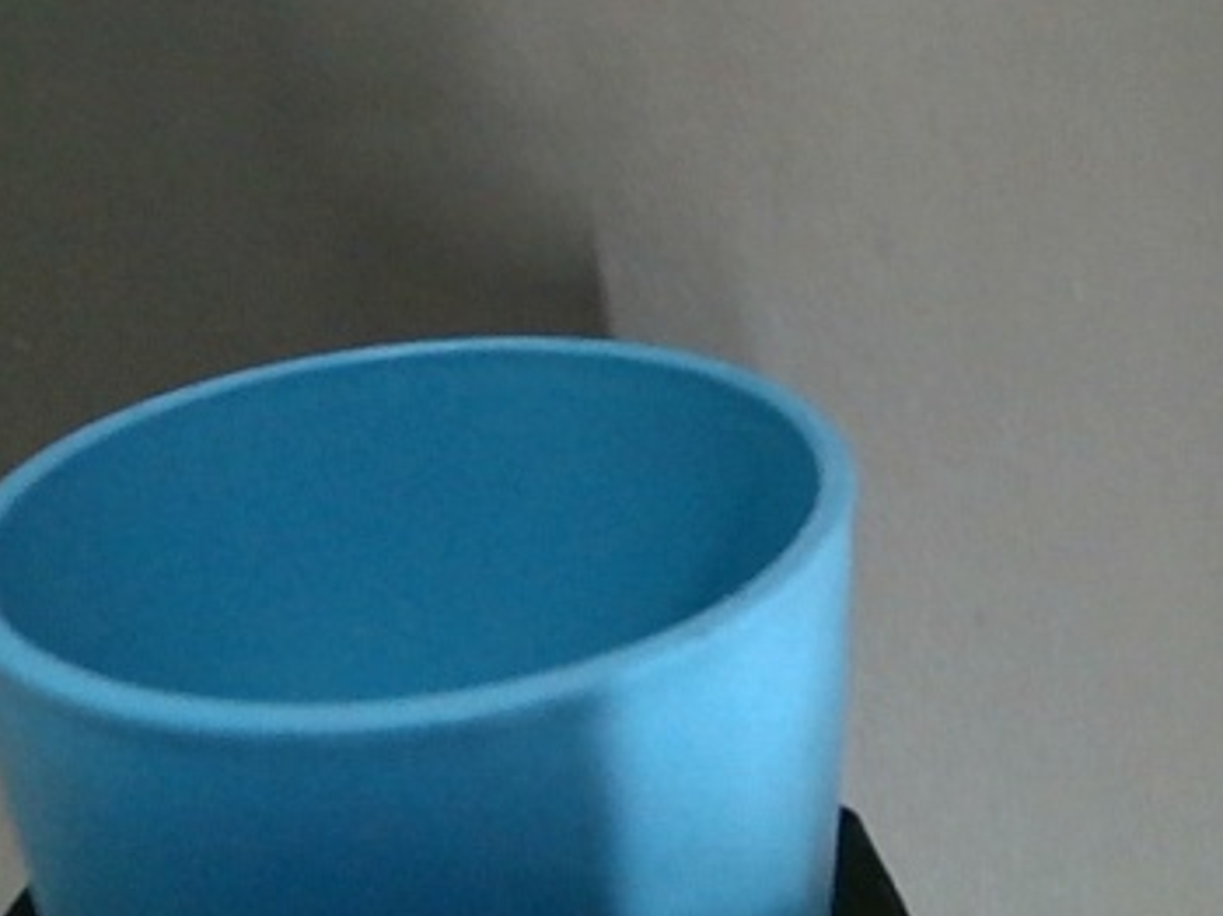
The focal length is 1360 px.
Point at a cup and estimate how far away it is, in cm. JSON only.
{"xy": [410, 666], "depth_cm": 16.2}
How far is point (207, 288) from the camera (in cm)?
16.8
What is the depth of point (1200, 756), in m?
0.184
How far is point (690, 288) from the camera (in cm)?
17.3
